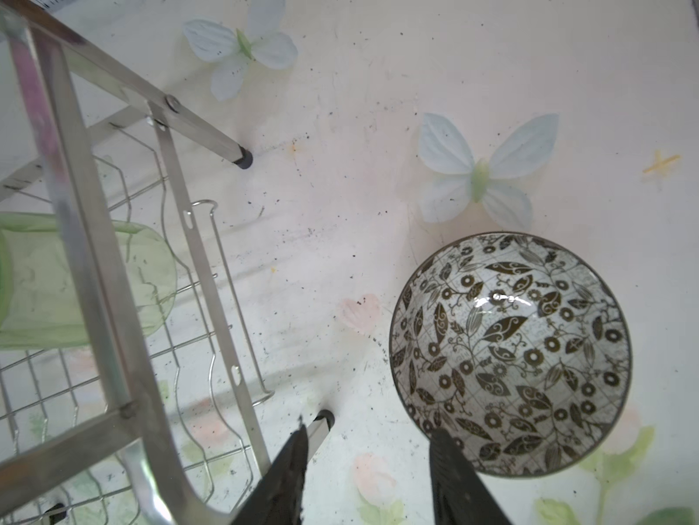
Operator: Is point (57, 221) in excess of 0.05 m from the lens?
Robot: yep
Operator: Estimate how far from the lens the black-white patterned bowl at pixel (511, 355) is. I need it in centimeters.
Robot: 18.4 cm
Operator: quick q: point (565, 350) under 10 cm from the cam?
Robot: nope
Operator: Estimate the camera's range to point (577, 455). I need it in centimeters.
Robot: 13.1 cm
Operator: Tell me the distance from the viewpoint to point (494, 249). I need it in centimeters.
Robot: 16.4 cm
